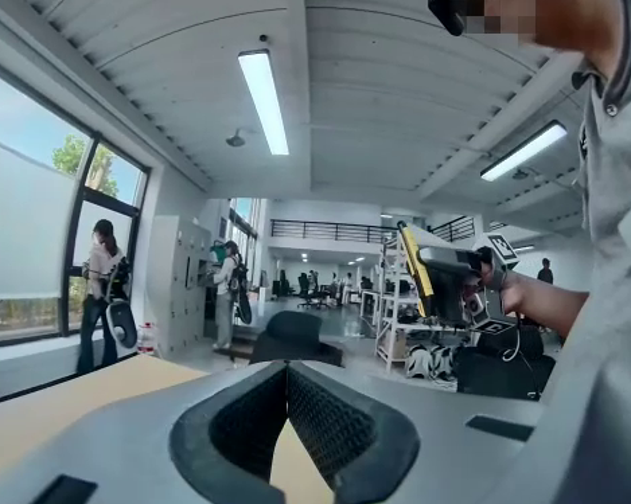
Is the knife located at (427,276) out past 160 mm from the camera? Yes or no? Yes.
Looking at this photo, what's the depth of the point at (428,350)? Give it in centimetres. 263.9 cm.
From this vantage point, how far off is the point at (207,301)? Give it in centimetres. 320.3 cm.
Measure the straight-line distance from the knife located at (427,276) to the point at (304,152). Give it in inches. 101.8 in.
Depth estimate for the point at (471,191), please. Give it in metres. 3.332 m.
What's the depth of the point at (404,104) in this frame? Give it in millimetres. 1802 mm.
